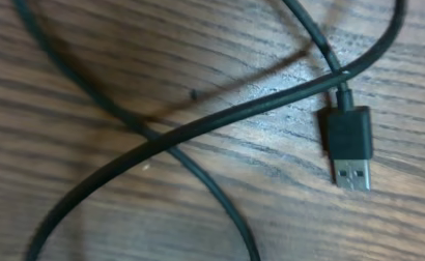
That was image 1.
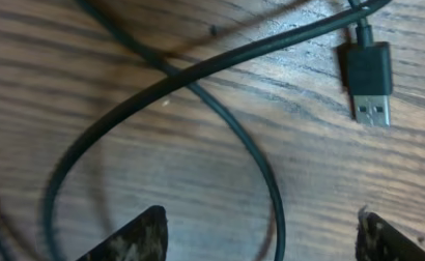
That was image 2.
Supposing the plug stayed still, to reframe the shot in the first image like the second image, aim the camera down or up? Down
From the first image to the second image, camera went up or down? Down
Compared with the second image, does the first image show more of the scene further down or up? Up
